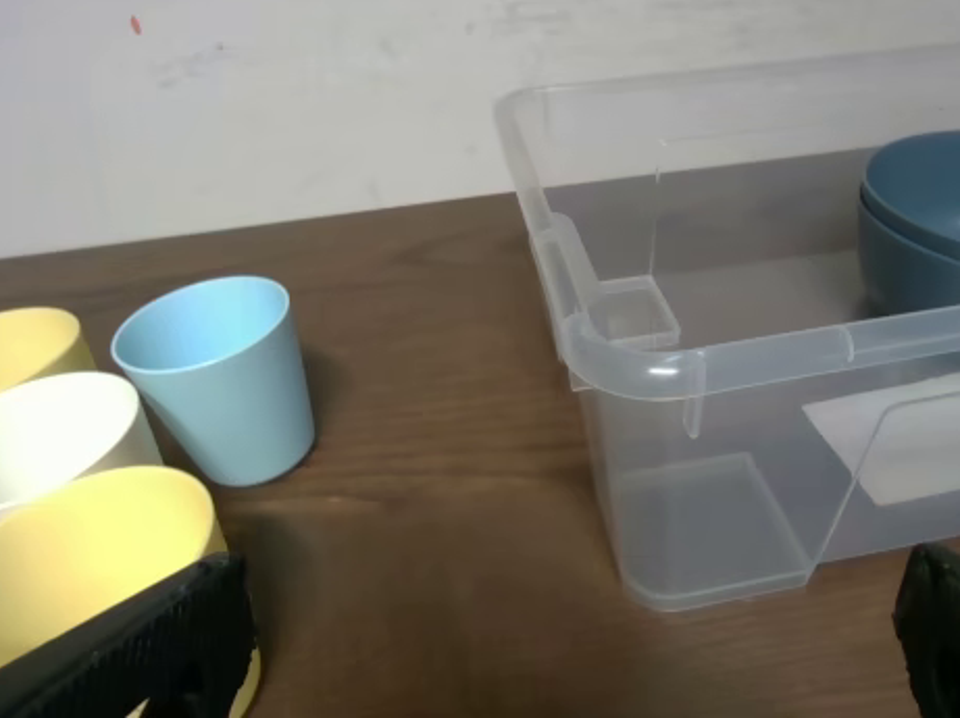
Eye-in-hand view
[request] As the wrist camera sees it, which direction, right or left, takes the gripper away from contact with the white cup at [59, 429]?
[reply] Right.
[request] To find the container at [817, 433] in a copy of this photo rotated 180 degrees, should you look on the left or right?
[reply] Left.
